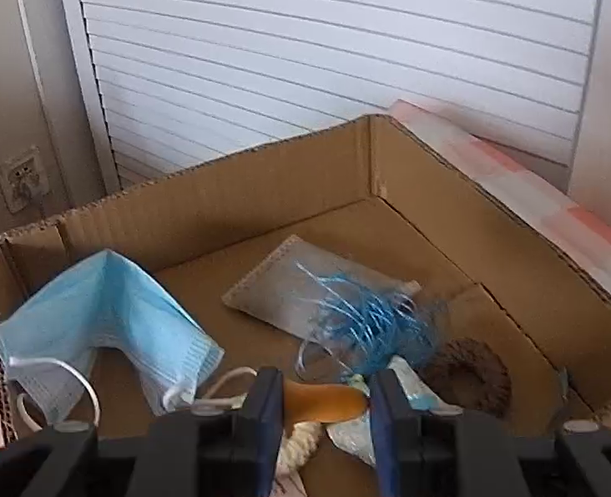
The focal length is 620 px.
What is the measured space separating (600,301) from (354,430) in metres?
0.122

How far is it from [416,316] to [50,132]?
0.820 m

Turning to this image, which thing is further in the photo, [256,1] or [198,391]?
[256,1]

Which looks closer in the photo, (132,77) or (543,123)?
(543,123)

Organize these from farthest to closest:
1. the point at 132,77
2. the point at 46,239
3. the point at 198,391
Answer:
the point at 132,77, the point at 46,239, the point at 198,391

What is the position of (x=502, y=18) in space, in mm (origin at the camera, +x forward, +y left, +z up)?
(454, -156, 182)

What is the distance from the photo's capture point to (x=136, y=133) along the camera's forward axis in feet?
2.971

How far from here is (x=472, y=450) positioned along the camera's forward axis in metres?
0.089

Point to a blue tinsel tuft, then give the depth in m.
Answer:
[374, 318], 0.315 m

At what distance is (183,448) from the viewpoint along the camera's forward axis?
0.091 m

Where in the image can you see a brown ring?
[470,374]

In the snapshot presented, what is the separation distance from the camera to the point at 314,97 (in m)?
0.638

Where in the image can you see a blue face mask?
(103, 327)

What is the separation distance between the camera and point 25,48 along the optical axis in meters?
0.856

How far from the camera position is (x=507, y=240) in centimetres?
31.1

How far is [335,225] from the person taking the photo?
16.13 inches

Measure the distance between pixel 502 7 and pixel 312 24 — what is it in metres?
0.204

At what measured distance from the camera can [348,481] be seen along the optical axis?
0.260 metres

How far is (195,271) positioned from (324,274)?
0.286 ft

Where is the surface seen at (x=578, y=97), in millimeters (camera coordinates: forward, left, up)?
(447, -214, 119)
